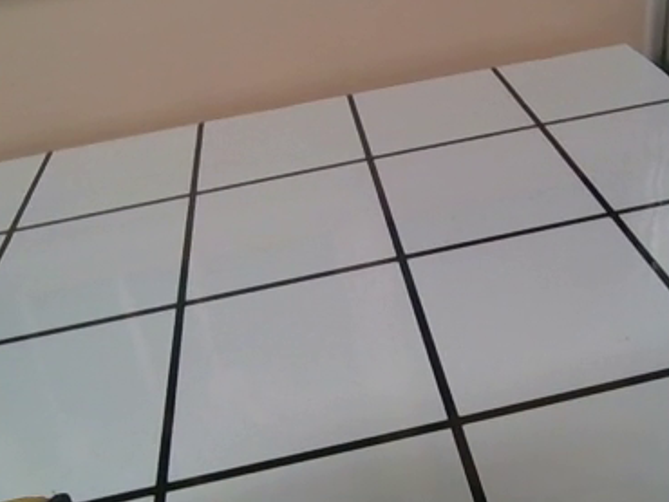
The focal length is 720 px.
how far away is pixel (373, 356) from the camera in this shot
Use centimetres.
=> 27.5 cm.
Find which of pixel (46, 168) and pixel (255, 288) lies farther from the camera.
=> Pixel (46, 168).
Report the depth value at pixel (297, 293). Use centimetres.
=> 31.7 cm.
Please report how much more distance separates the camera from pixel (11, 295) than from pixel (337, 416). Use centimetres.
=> 10.2 cm.
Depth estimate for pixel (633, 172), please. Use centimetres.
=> 35.0 cm.
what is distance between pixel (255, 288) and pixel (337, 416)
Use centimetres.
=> 9.1 cm.
